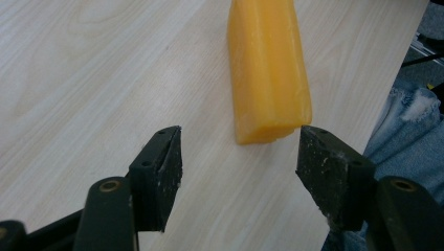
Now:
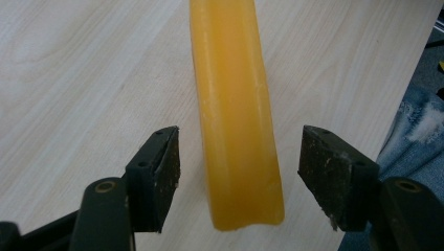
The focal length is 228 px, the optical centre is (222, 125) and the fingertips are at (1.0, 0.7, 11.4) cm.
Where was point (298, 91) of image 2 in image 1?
[311, 63]
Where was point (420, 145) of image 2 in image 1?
[412, 123]
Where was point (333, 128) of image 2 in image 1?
[339, 95]
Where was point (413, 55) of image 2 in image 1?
[403, 45]
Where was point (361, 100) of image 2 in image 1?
[362, 75]
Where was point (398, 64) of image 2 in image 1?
[392, 49]
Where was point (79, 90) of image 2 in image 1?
[131, 47]
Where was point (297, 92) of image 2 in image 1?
[310, 64]
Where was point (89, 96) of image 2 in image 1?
[139, 53]
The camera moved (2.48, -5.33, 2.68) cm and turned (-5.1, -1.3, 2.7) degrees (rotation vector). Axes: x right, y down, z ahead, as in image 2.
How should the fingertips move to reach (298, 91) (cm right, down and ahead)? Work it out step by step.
In image 1: (311, 63)
Lens distortion: small
With the camera's turn undone = (311, 63) rotated by (5.1, 1.3, -2.7) degrees = (316, 35)
Parallax in y = 35 - 91 = -56 px
Pixels from centre = 35 - 125 = -90 px
Depth = (focal length × move down - pixels from centre × move ahead) / parallax = (228 × (-5.33) - (-90) × 2.68) / (-56) = (-1215.24 - (-241.2)) / (-56) = -974.04 / (-56) = 17.4 cm
Right of the camera = (x - centre x) × depth / focal length = (298 - 222) × 17.4 / 228 = 5.8 cm
Down from the camera = (y - centre y) × depth / focal length = (91 - 125) × 17.4 / 228 = -2.6 cm
From the fingertips = (right, down, depth) - fingertips = (5.8, -2.6, 17.4) - (1.0, 0.7, 11.4) = (4.8, -3.3, 6.0) cm
Is that point where the fingertips would close? no
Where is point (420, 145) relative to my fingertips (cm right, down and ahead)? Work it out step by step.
In image 1: (412, 123)
Lens distortion: small
With the camera's turn undone = (412, 123) rotated by (5.1, 1.3, -2.7) degrees = (421, 93)
Parallax in y = 93 - 145 = -52 px
Pixels from centre = 93 - 125 = -32 px
Depth = (focal length × move down - pixels from centre × move ahead) / parallax = (228 × (-5.33) - (-32) × 2.68) / (-52) = (-1215.24 - (-85.76)) / (-52) = -1129.48 / (-52) = 21.7 cm
Right of the camera ≈ 19.1 cm
Down from the camera ≈ 1.9 cm
From the fingertips = (right, down, depth) - fingertips = (19.1, 1.9, 21.7) - (1.0, 0.7, 11.4) = (18.1, 1.2, 10.3) cm
Is that point where the fingertips would close? no
